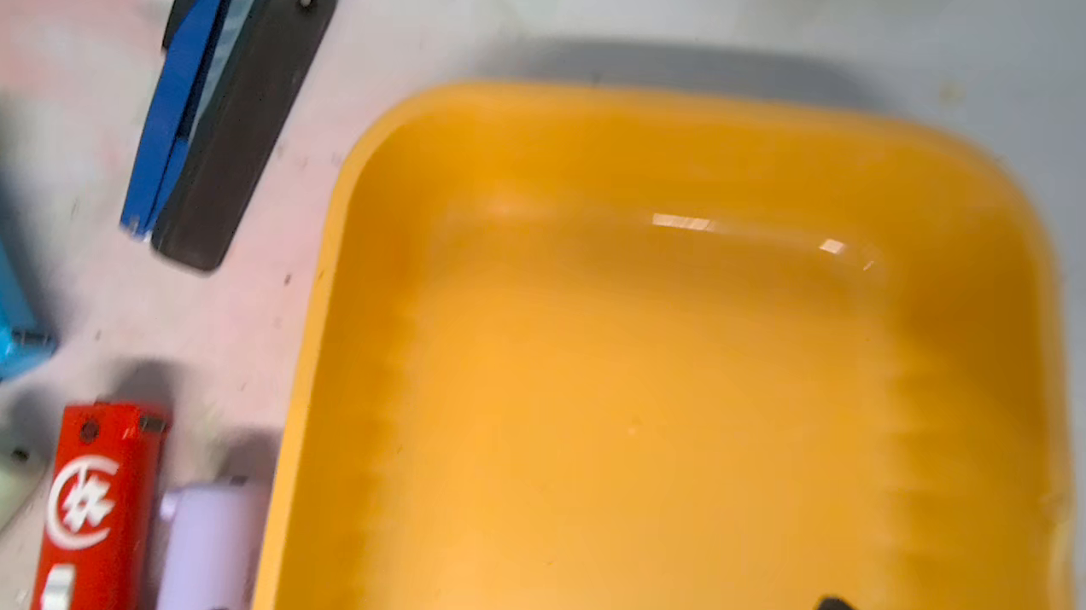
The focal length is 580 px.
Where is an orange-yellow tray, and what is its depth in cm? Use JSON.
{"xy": [681, 393], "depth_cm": 25.8}
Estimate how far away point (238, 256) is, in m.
0.287
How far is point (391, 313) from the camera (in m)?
0.254
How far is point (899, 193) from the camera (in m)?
0.223
